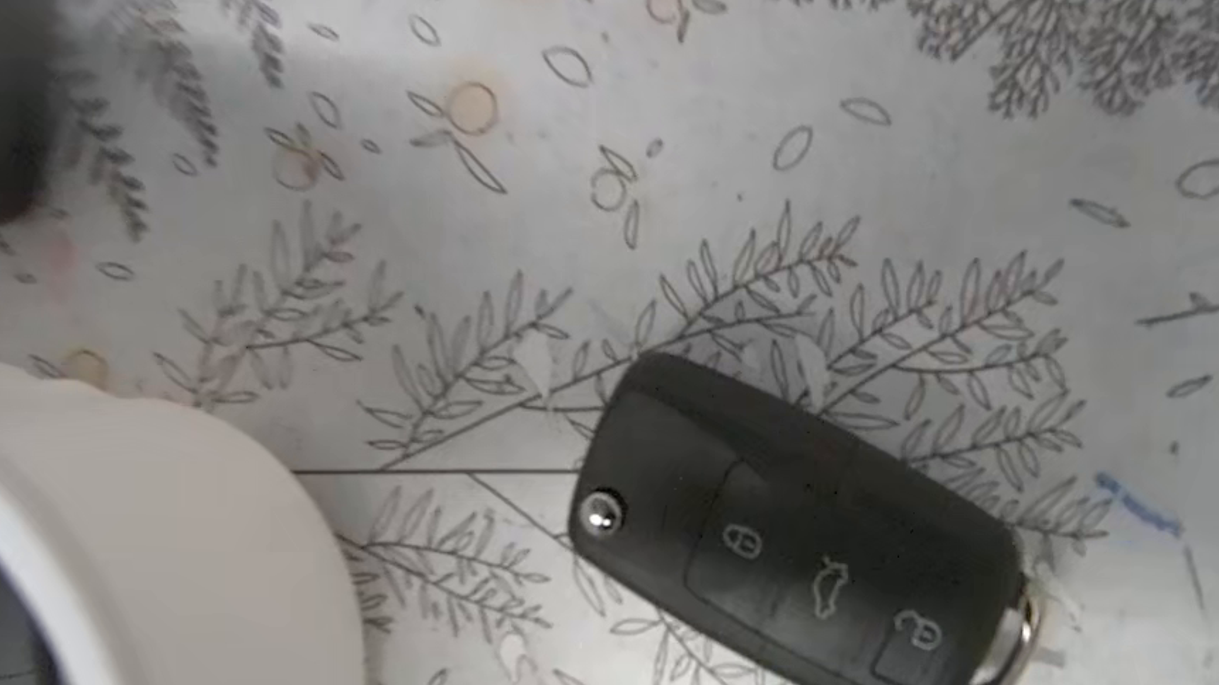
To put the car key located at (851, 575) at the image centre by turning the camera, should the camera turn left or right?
right
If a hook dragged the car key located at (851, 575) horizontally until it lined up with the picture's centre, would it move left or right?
left
